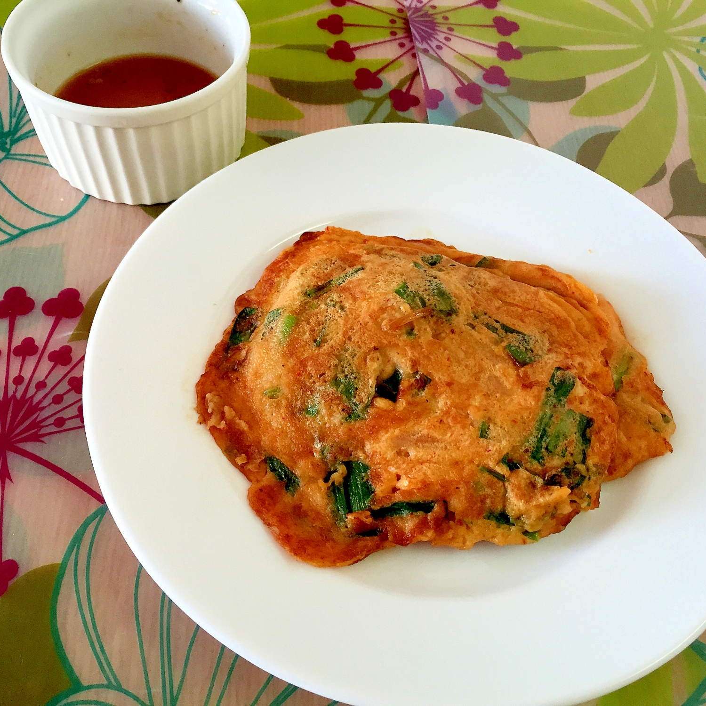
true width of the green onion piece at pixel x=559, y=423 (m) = 0.017
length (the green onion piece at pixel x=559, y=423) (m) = 0.027
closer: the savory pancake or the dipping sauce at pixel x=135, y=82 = savory pancake
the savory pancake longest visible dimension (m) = 0.145
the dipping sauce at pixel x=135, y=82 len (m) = 0.061
